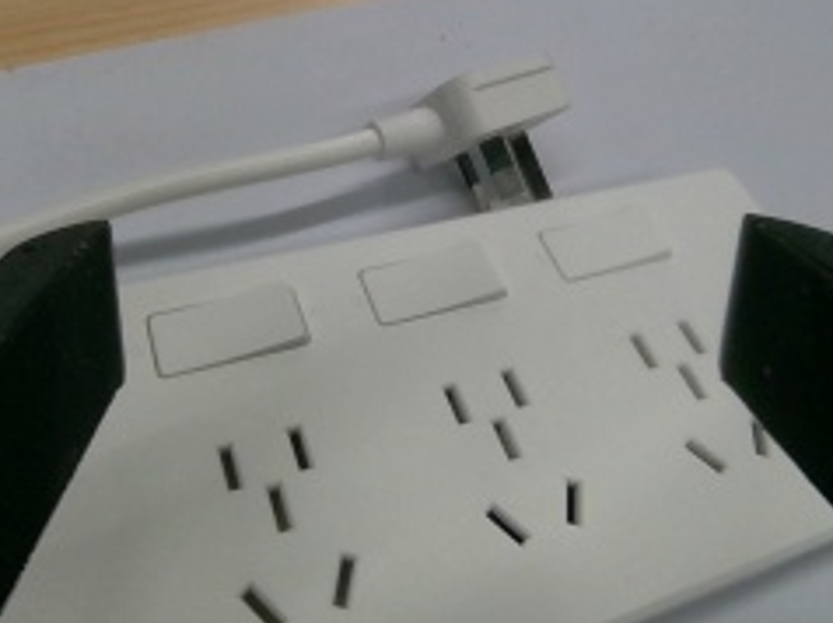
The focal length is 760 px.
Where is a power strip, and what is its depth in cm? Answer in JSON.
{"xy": [428, 439], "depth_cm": 14.0}
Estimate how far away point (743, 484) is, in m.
0.144
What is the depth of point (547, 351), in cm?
15.5
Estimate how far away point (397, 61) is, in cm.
24.5
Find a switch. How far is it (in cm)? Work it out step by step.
Position in the image: (243, 327)
Edges: (156, 348), (302, 311)
Apparent size = sqrt((302 - 156)**2 + (348 - 311)**2) = 151 px
Actual size ~ 2.9 cm
Distance from the camera = focal length * actual size / apparent size = 760 * 2.9 / 151 = 14.6 cm
